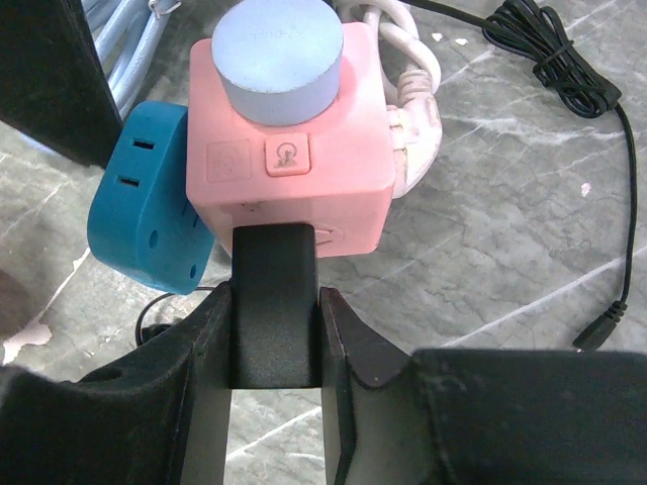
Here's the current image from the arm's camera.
Give an estimate of the distance between the point at <174, 272> and the point at <195, 90>. Measure in centimeters. No need to be exact.
Answer: ~6 centimetres
In this photo, does the point at <29, 238> lie less than 9.5 centimetres from the point the shot was taken from? Reply YES or NO.
Answer: NO
From the camera's point of view, is the point at <243, 94> or the point at <246, 428> farther away?
Answer: The point at <246, 428>
